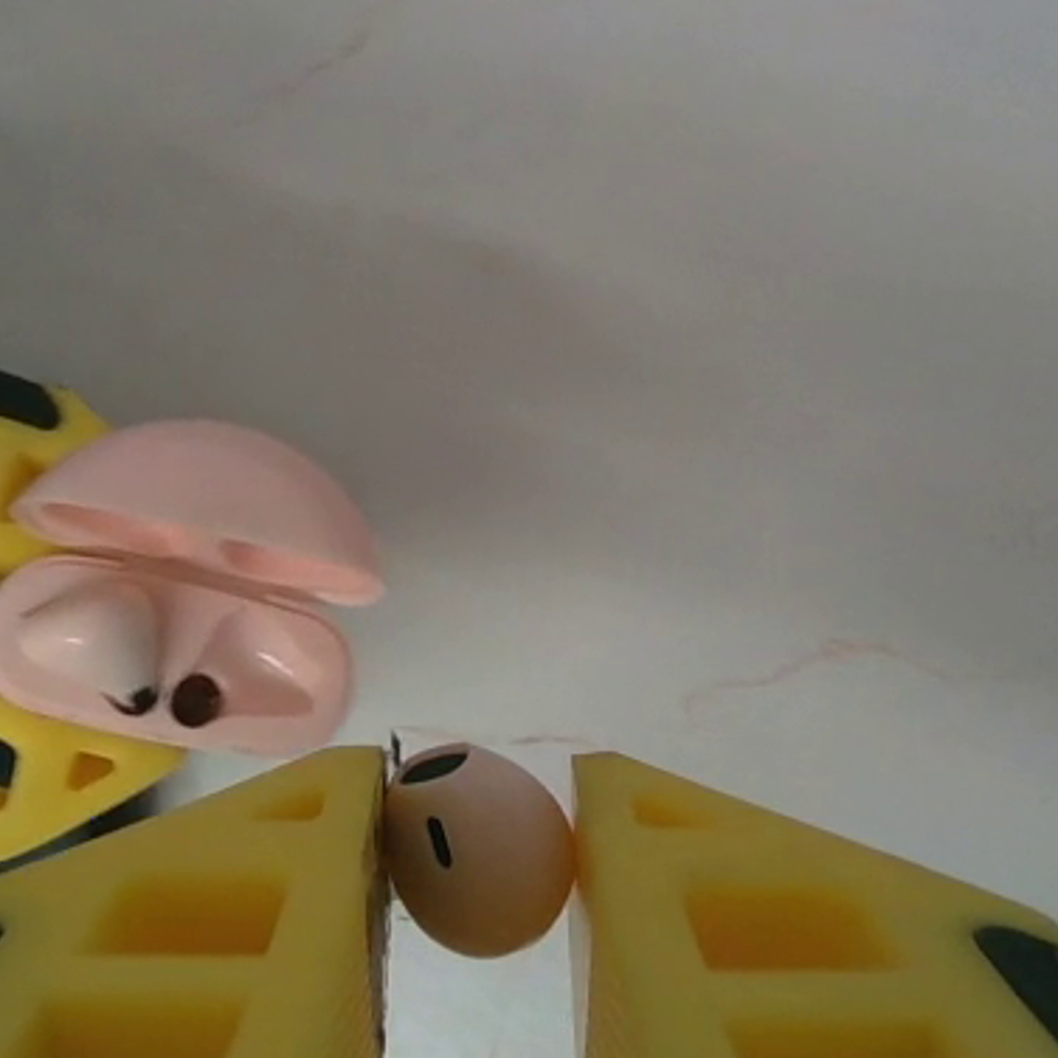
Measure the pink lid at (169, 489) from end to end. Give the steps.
True span ≈ 4.0 cm
Edge pixels: (55, 466), (369, 532)
Span in the image = √((369 - 55)² + (532 - 466)²) = 321 px
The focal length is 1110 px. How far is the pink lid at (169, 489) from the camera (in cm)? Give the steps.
Distance = focal length · true span / span in the image = 1110 · 4.0 / 321 = 13.8 cm
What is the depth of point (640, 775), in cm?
8.5
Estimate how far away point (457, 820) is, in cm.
8.3
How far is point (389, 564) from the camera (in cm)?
22.3
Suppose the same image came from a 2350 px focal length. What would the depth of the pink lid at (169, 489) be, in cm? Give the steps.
Distance = focal length · true span / span in the image = 2350 · 4.0 / 321 = 29.3 cm
